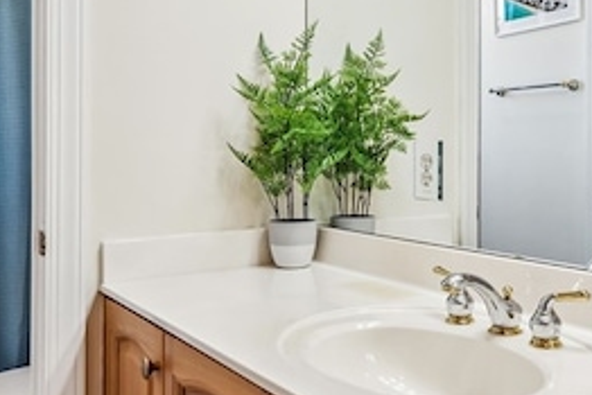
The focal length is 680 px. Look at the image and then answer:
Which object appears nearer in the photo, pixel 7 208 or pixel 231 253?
pixel 231 253

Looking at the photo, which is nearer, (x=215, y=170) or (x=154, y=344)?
(x=154, y=344)

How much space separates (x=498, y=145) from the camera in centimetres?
137

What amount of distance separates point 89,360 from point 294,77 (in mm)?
795

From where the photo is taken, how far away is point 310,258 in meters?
1.73

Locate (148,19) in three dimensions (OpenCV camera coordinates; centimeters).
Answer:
(-32, -41, 160)

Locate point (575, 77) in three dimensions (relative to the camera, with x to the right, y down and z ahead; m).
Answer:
(0.50, -0.21, 1.15)

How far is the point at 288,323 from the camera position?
116cm

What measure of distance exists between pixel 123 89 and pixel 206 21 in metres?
0.26

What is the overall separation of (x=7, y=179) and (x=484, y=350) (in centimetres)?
186

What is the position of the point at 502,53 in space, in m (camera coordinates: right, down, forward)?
(0.43, -0.30, 1.34)

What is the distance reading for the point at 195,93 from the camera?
1.67m

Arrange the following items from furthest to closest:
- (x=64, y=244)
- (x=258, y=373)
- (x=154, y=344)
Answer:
(x=64, y=244), (x=154, y=344), (x=258, y=373)

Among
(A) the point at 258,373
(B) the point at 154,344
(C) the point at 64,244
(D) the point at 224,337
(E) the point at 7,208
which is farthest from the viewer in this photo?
(E) the point at 7,208

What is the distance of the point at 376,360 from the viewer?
1.18m

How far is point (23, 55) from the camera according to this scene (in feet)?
7.95

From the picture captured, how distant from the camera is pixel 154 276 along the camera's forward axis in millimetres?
1620

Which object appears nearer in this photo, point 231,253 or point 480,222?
point 480,222

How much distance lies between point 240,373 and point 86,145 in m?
0.78

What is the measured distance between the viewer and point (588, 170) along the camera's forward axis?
3.70 feet

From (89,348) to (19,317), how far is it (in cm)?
100

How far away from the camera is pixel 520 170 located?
1289 mm

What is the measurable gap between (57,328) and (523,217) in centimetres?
99
